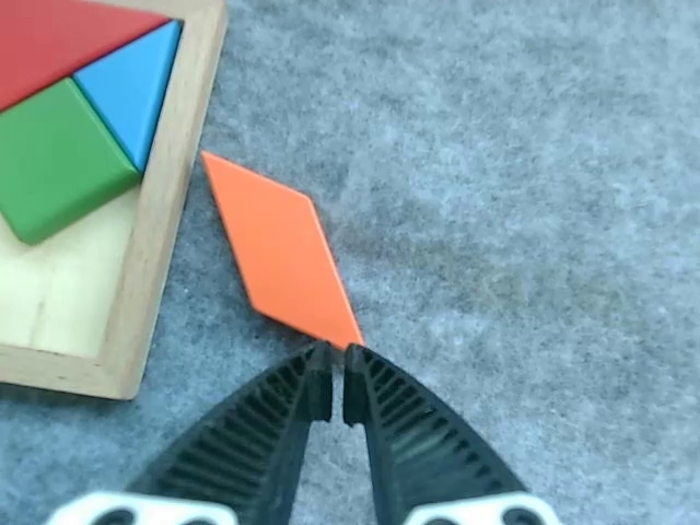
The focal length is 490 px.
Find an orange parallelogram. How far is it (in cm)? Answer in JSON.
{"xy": [282, 256], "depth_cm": 13.5}
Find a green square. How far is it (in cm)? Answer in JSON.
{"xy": [63, 166], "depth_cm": 13.7}
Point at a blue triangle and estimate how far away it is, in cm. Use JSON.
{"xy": [125, 82], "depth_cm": 14.3}
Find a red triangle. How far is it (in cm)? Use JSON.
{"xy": [49, 37], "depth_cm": 14.4}
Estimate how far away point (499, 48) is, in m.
0.167
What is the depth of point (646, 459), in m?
0.144
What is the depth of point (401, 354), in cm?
14.3
